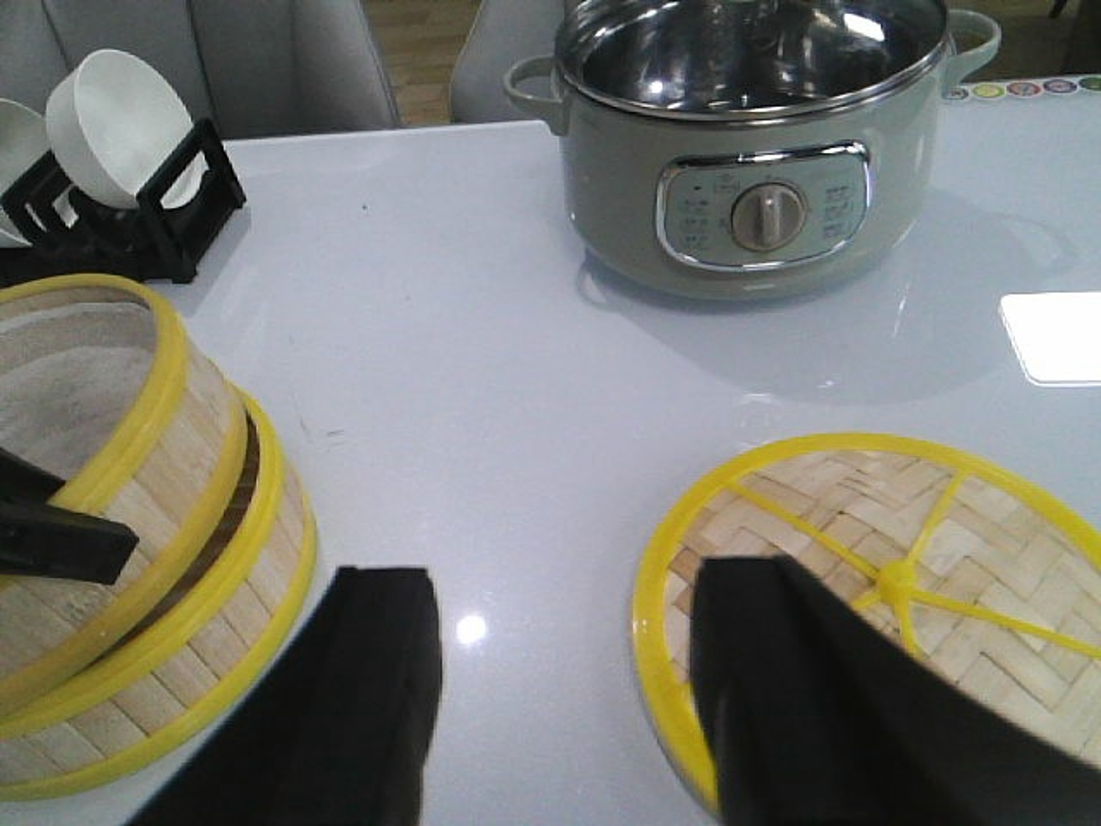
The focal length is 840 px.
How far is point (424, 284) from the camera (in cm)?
63.1
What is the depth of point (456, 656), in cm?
40.7
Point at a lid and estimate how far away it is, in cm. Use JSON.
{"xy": [666, 59], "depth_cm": 59.1}
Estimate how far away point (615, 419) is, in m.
0.51
